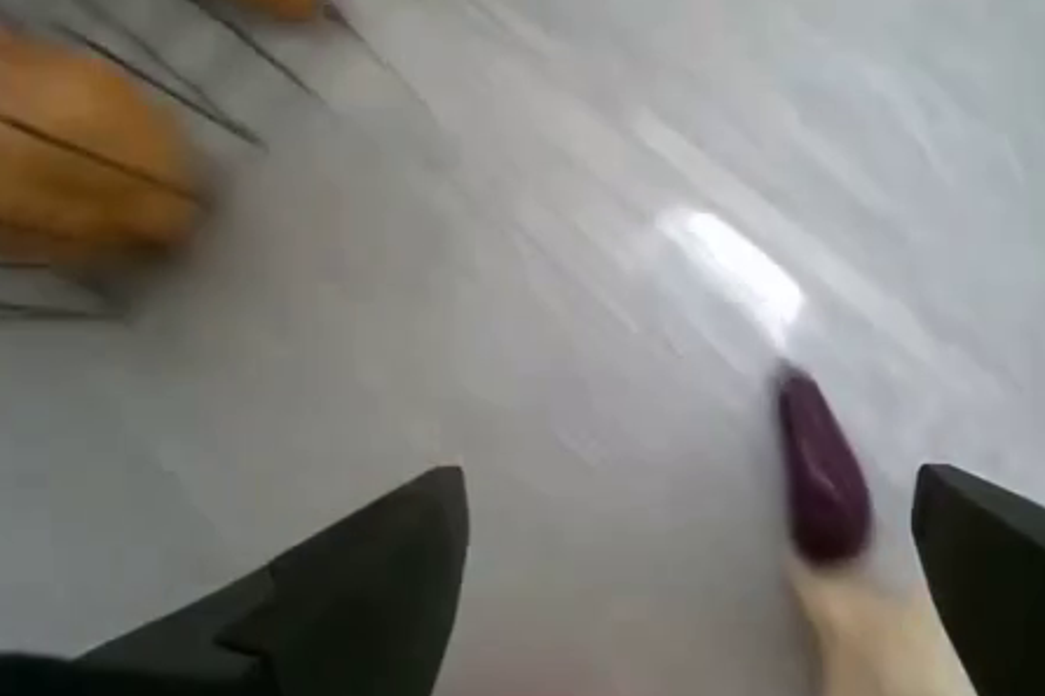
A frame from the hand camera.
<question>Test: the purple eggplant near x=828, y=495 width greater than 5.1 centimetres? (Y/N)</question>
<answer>N.</answer>
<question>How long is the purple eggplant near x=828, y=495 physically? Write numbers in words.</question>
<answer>Five centimetres.</answer>
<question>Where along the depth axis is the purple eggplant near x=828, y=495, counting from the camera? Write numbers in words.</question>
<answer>Twenty-two centimetres.</answer>
